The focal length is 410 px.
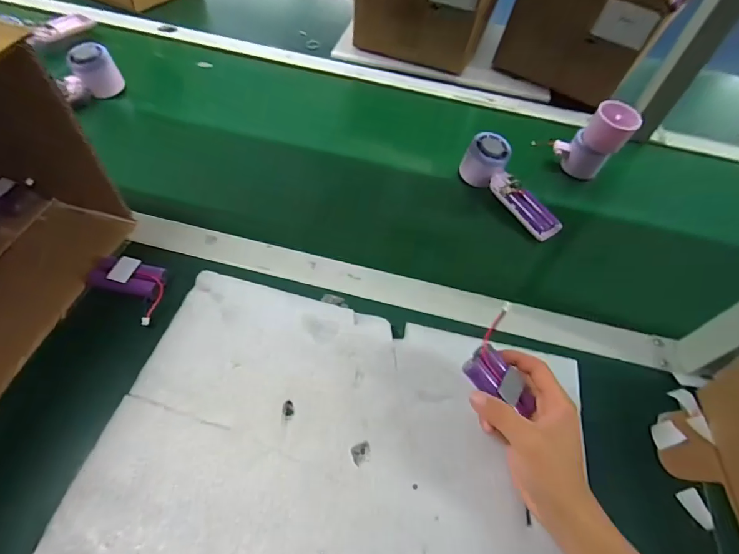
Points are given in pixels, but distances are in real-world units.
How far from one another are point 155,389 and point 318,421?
146 mm

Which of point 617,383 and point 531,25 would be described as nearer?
point 617,383

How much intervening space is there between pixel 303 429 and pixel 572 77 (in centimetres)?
75.0

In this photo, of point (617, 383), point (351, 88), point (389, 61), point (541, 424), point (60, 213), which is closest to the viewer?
point (541, 424)

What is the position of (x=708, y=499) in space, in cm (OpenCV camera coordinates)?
(30.0, 19.7, 36.1)

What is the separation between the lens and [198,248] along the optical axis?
0.466 m

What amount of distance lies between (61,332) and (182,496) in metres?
0.202

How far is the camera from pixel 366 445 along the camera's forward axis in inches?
14.09

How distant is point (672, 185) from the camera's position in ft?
2.211

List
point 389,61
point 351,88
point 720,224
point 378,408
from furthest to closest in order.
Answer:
1. point 351,88
2. point 389,61
3. point 720,224
4. point 378,408

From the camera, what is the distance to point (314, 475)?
1.111ft

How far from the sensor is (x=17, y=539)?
0.311m

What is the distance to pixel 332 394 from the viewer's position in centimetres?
37.9

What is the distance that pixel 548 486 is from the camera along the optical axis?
295 millimetres

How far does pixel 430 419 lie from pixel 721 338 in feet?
0.984

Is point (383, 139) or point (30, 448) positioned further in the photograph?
point (383, 139)

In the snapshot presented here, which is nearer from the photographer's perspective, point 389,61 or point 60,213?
point 60,213

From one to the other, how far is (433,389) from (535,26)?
27.85 inches

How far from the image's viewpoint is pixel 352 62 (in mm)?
741

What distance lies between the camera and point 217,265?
45.0cm

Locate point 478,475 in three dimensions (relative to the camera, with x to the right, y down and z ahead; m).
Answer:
(0.092, 0.167, 0.344)

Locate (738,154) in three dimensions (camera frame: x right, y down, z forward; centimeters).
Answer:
(68.8, -22.9, 76.1)

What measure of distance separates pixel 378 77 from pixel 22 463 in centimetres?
72.0
